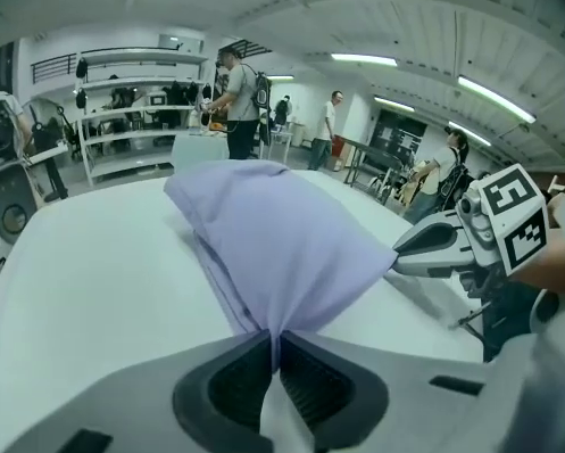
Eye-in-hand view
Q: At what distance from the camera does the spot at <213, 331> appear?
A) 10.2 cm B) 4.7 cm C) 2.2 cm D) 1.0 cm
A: A
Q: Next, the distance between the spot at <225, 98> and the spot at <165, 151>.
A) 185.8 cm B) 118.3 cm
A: A
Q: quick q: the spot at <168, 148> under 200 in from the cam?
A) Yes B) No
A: A
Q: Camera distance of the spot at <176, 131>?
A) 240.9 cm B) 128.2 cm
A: A
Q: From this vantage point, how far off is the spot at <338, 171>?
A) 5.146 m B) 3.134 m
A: A
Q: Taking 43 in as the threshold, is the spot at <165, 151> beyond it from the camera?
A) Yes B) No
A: A
